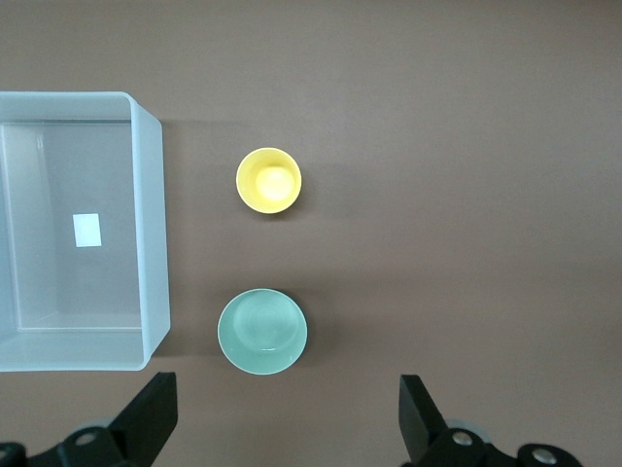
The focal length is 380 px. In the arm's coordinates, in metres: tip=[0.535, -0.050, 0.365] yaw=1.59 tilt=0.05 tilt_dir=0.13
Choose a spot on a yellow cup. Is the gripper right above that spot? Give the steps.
Yellow cup: pixel (269, 179)
Where the gripper would land: (305, 242)
Gap right in the image ≈ -0.047 m
Gap up in the image ≈ 0.093 m
Image right, in the arm's axes = (cos(yaw), sin(yaw)) = (cos(1.59), sin(1.59)) = (-0.019, 1.000)
Image up, in the arm's axes = (-sin(yaw), cos(yaw)) = (-1.000, -0.019)
Move = gap right × image right + gap up × image up = -0.047 × (-0.019, 1.000) + 0.093 × (-1.000, -0.019) = (-0.092, -0.049) m
Goal = tip + move = (0.535, -0.050) + (-0.092, -0.049) = (0.443, -0.099) m
Distance to move = √((-0.092)² + (-0.049)²) = 0.104 m
Lined up (within 0.02 m)? 0.104 ≥ 0.02, so no
